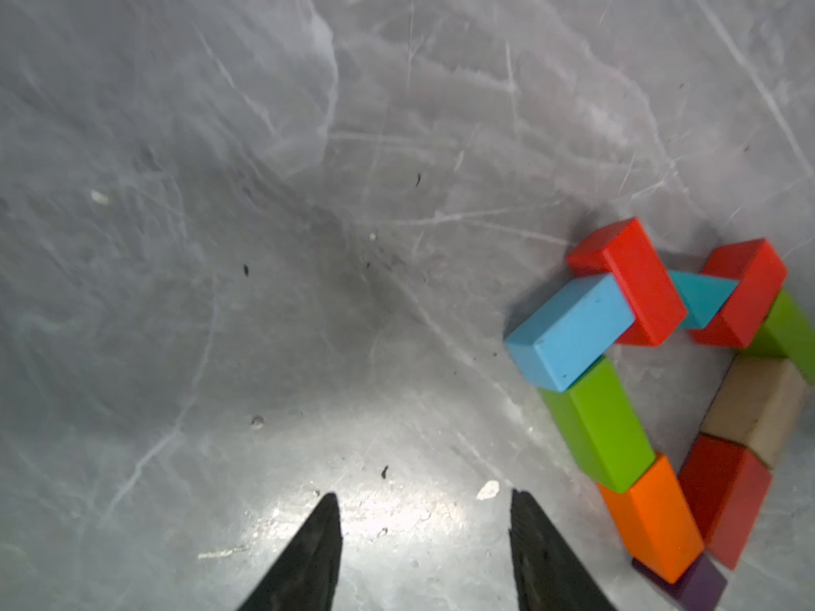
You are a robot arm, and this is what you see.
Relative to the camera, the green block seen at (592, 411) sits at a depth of seventeen centimetres.
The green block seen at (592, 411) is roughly four centimetres across.
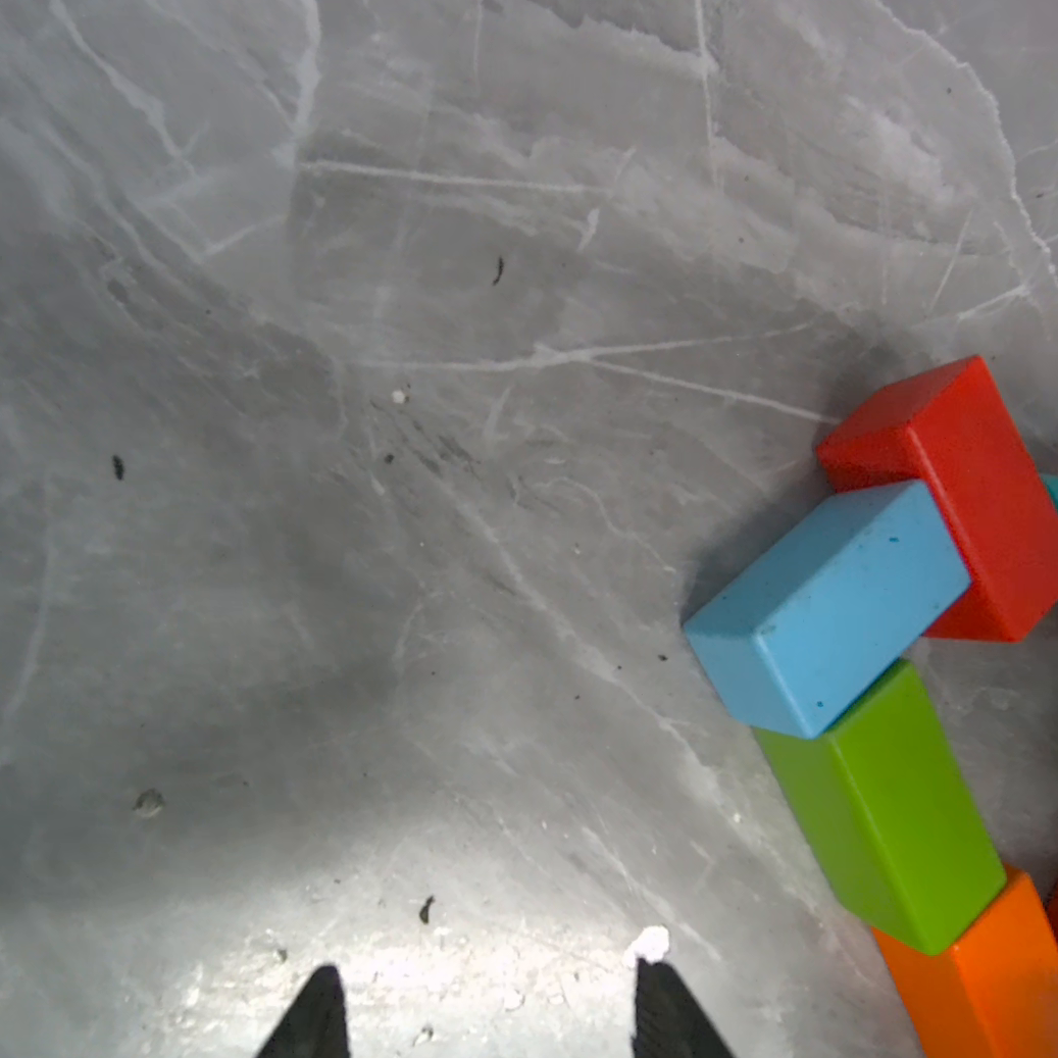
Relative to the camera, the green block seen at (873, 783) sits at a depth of sixteen centimetres.
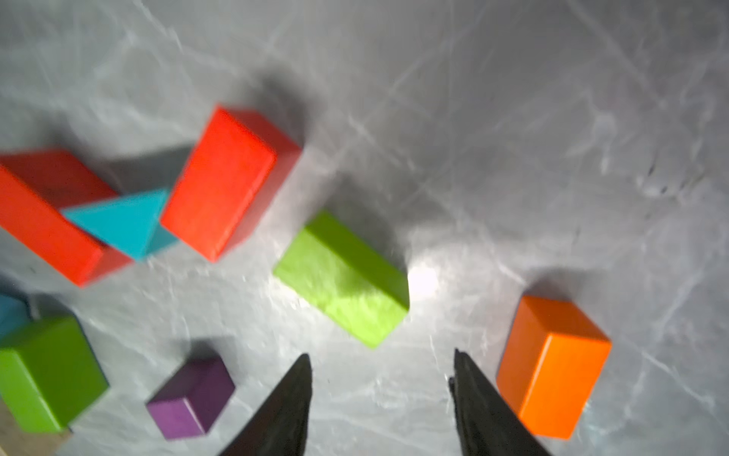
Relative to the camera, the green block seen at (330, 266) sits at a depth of twelve centimetres.
